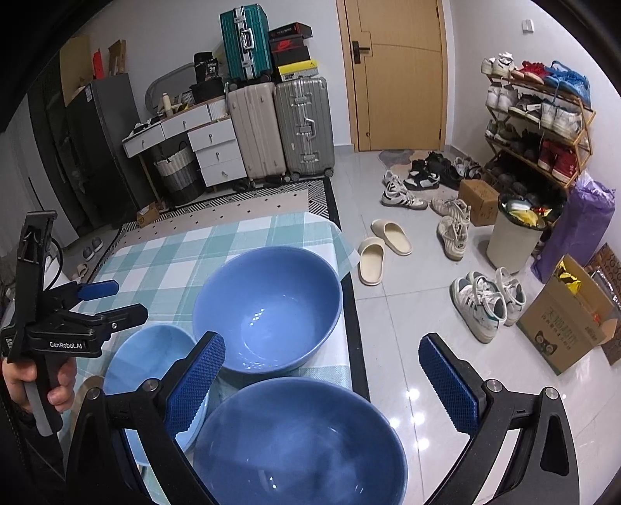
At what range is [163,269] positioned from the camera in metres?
0.485

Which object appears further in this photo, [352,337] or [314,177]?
[314,177]

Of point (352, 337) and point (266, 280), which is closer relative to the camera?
point (266, 280)

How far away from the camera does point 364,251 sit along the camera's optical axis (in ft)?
3.675

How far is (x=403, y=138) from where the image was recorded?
2328 mm

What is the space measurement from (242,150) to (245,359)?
1.850 meters

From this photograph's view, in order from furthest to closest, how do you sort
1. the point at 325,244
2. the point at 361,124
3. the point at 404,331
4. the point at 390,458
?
the point at 361,124 > the point at 404,331 > the point at 325,244 > the point at 390,458

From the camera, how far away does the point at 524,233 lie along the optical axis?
77.3 cm

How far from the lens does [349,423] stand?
0.197 meters

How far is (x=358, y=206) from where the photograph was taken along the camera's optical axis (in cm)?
146.5

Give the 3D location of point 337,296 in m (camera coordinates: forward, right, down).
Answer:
(0.269, 0.018, 0.032)

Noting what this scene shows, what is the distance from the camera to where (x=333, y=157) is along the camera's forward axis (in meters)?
1.786

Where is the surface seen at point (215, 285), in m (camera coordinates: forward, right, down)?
(0.303, -0.145, 0.023)

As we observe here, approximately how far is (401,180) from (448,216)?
1.999ft

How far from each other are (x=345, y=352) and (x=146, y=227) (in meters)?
2.244

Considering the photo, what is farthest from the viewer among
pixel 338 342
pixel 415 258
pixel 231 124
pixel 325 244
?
pixel 231 124

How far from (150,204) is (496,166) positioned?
3010 mm

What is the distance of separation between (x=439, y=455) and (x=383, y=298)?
65.8 cm

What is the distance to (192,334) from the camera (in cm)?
35.4

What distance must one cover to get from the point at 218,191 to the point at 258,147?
0.575 metres

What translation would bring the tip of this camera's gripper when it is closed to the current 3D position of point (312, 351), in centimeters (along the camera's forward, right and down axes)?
(9.2, -1.0, 4.3)

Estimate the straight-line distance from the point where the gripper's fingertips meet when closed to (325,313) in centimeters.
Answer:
16.7

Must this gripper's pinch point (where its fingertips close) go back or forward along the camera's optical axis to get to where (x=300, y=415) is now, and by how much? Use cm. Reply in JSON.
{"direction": "forward", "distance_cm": 8.8}

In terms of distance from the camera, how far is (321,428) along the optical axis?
0.713 ft

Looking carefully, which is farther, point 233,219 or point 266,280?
point 233,219

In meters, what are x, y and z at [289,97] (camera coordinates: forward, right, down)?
(1.393, -0.232, -1.247)

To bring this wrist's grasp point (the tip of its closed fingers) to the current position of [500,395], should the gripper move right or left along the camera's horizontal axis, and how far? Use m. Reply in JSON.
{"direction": "right", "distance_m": 0.062}
